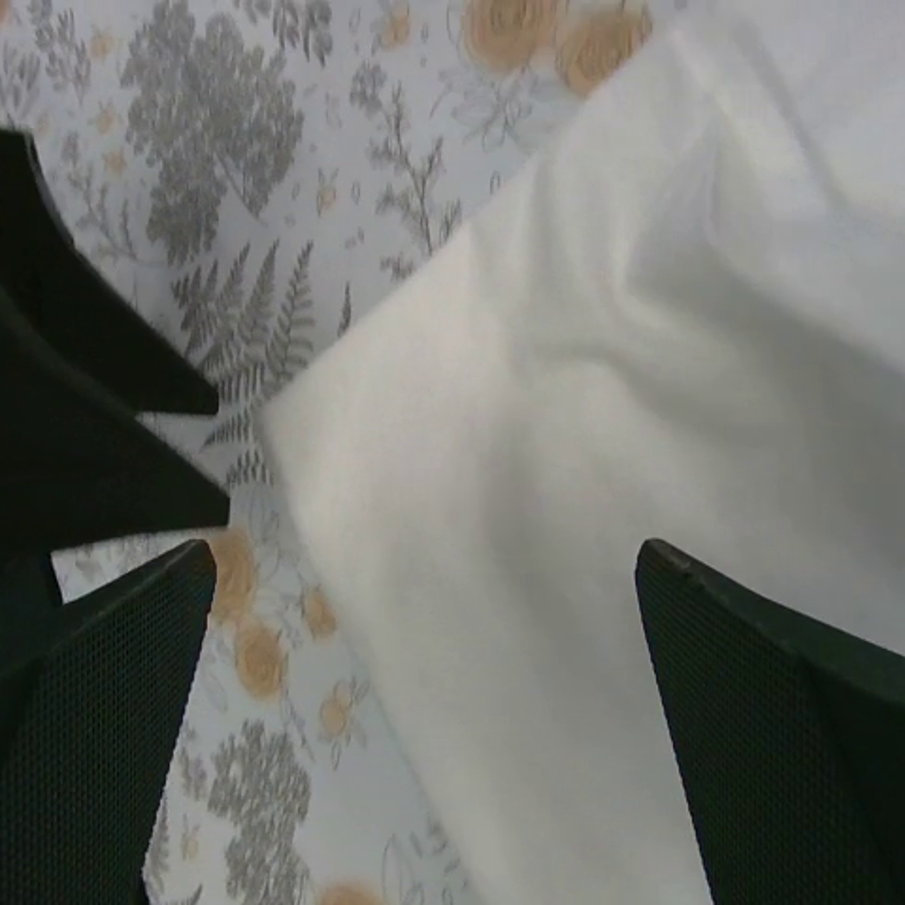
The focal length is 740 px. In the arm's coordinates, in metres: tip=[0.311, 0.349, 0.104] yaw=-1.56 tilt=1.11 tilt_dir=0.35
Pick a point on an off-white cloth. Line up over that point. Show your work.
Off-white cloth: at (704, 338)
Spot straight below the gripper: (589, 557)
Offset right in the image ≈ 0.036 m
Offset up in the image ≈ 0.060 m
Image right, in the arm's axes = (cos(yaw), sin(yaw)) = (cos(-1.56), sin(-1.56)) = (0.011, -1.000)
Image up, in the arm's axes = (-sin(yaw), cos(yaw)) = (1.000, 0.011)
Move = offset right * image right + offset up * image up = 0.036 * (0.011, -1.000) + 0.060 * (1.000, 0.011) = (0.060, -0.035) m
Target = tip + move = (0.311, 0.349) + (0.060, -0.035) = (0.371, 0.314) m
Distance to move = sqrt(0.060^2 + (-0.035)^2) = 0.069 m
Lined up to begin with (within 0.02 m)? 0.069 >= 0.02, so no
